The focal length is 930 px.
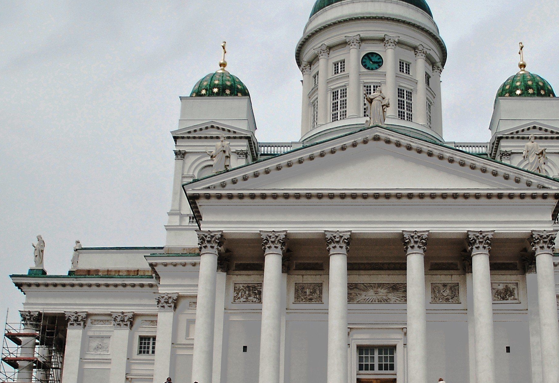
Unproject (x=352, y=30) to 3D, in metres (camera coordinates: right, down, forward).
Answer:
(3.70, -8.12, 47.23)

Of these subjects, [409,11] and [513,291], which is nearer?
[513,291]

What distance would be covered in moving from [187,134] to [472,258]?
20244 millimetres

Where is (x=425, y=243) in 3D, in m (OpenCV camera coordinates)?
(5.02, 1.77, 31.63)

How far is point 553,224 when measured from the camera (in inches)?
1249

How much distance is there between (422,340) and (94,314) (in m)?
18.5

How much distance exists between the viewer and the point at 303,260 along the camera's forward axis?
34925 mm

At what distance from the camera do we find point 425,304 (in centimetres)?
3163

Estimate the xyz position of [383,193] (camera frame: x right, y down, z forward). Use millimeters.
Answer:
(3585, 53, 31764)

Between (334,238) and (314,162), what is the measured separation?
282 centimetres

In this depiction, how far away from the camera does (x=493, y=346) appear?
31.9 m

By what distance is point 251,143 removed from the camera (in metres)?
47.6

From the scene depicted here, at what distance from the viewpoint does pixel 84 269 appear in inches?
1779

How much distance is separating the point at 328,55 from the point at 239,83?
5166 mm

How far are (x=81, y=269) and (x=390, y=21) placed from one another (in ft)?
63.8

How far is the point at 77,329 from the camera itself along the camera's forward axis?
141 ft

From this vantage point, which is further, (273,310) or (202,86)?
(202,86)

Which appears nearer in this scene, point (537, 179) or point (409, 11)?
point (537, 179)

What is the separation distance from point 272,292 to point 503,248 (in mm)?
8595

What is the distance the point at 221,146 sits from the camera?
34545 mm

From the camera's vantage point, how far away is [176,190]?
4658 centimetres
